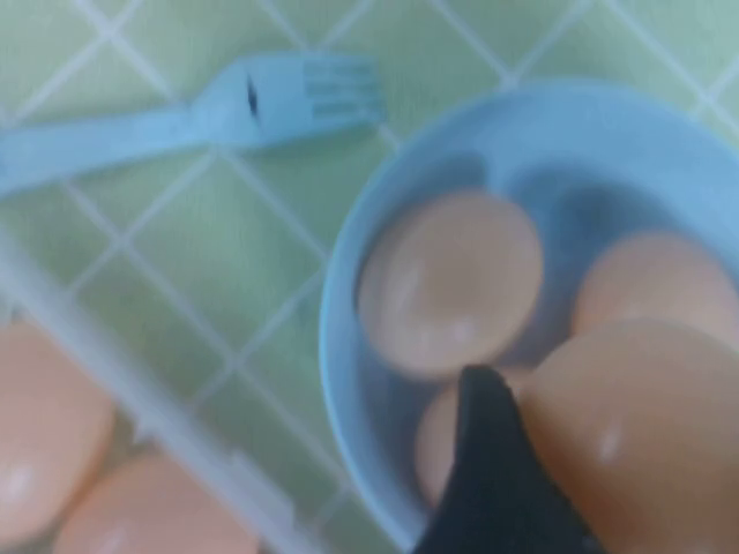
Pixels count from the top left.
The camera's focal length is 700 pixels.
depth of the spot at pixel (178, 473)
0.172m.
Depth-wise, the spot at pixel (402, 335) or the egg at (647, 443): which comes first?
The egg at (647, 443).
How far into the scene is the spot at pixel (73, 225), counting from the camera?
0.219m.
